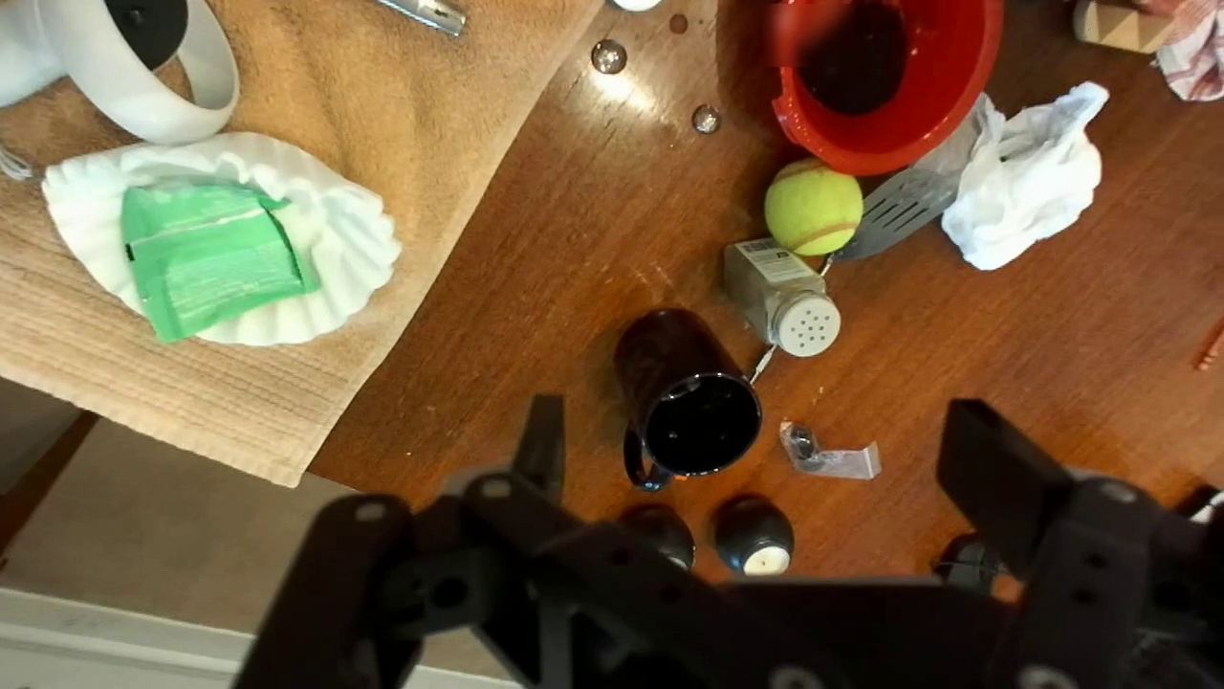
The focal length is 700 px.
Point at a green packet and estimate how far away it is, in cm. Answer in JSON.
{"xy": [215, 263], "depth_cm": 40.1}
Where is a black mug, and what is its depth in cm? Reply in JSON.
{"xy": [669, 360], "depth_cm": 46.3}
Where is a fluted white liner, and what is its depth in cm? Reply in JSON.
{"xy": [352, 236], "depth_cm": 42.4}
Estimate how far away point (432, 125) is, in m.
0.421
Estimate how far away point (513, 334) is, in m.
0.508
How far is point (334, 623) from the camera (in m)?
0.085
